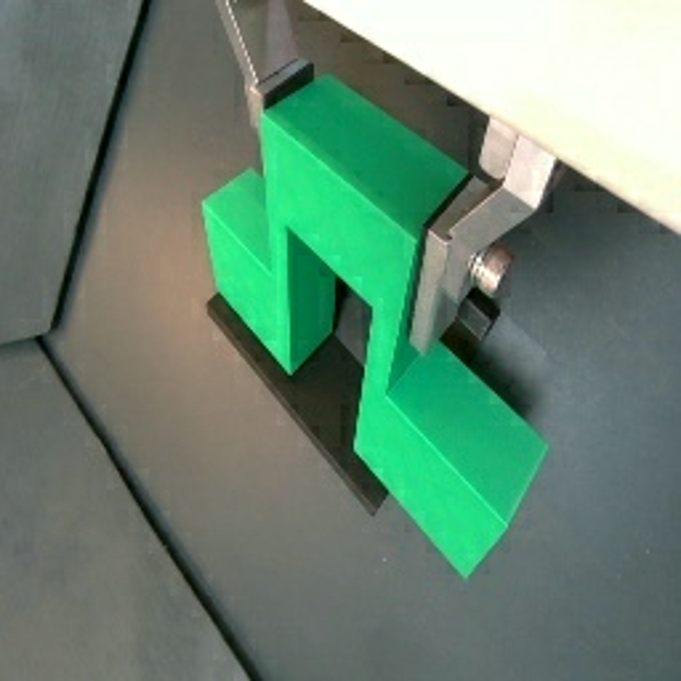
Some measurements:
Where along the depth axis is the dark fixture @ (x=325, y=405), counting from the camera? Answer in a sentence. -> In this image, the depth of the dark fixture @ (x=325, y=405) is roughly 20.8 cm.
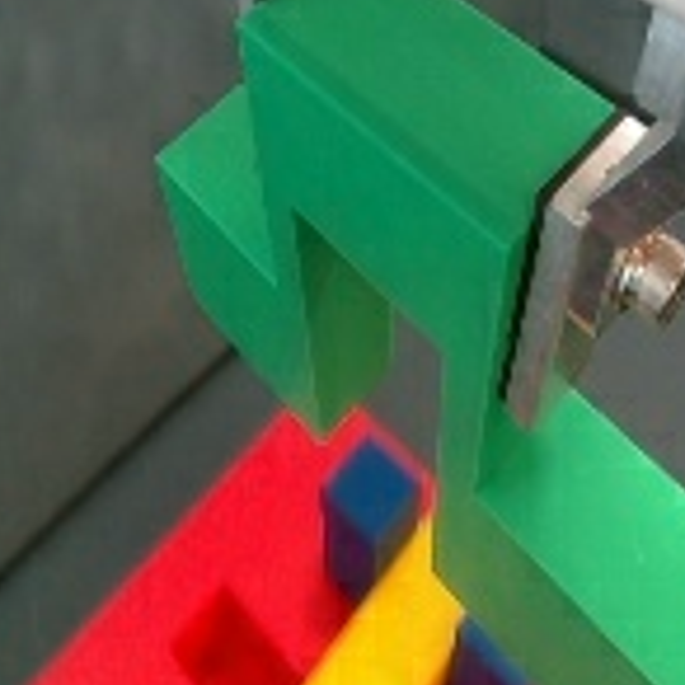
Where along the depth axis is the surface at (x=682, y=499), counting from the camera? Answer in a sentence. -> In this image, the depth of the surface at (x=682, y=499) is roughly 15.1 cm.
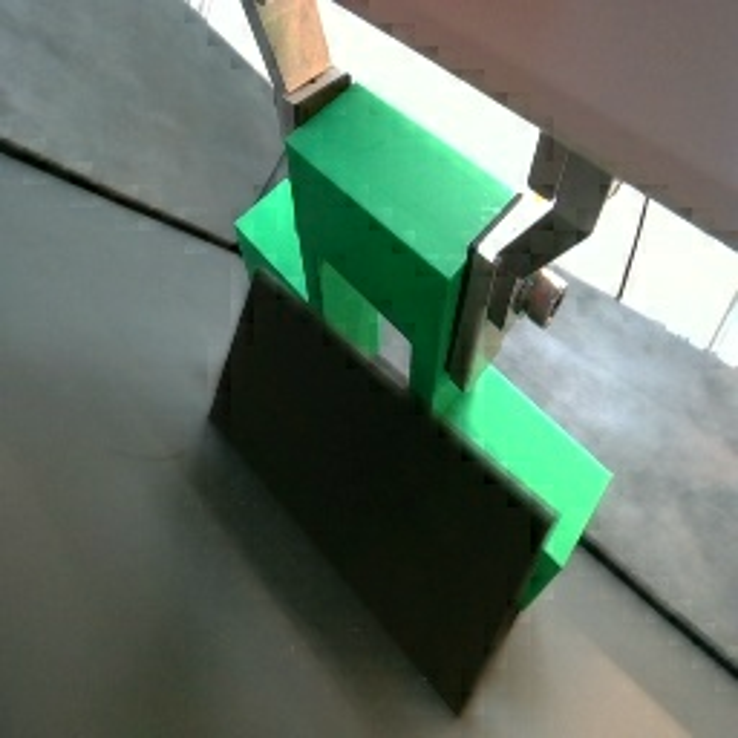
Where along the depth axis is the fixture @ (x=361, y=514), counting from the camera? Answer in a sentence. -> In this image, the depth of the fixture @ (x=361, y=514) is roughly 14.0 cm.
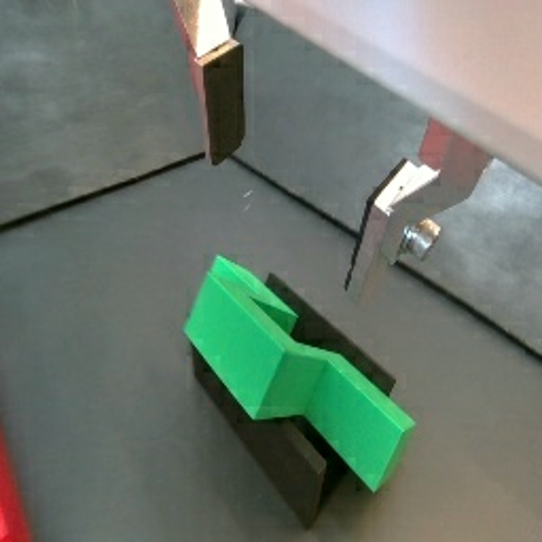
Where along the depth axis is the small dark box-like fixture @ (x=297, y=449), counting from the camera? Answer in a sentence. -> In this image, the depth of the small dark box-like fixture @ (x=297, y=449) is roughly 17.5 cm.
